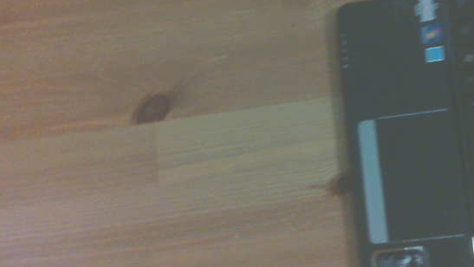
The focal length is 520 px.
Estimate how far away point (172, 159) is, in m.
0.388
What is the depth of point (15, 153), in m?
0.396
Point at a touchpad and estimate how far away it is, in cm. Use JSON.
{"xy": [412, 176], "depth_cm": 36.1}
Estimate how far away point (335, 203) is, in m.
0.375
